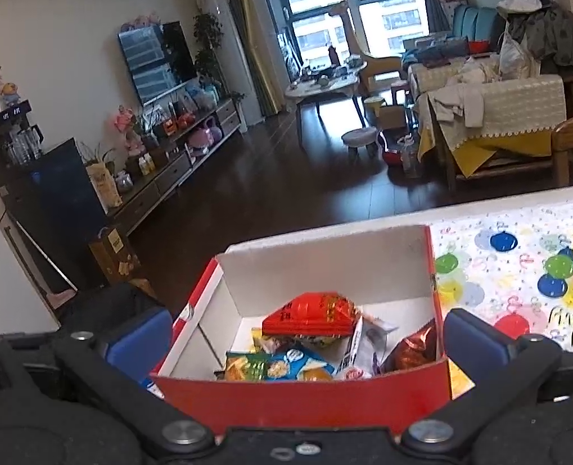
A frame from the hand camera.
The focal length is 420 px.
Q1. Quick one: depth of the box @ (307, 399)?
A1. Depth: 0.33 m.

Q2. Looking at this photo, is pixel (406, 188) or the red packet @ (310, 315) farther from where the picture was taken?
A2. The more distant is pixel (406, 188).

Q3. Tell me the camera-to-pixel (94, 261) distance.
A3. Somewhere near 2.27 m.

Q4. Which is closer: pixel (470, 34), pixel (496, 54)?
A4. The nearer one is pixel (496, 54).

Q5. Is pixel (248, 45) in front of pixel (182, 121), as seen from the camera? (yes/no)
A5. no

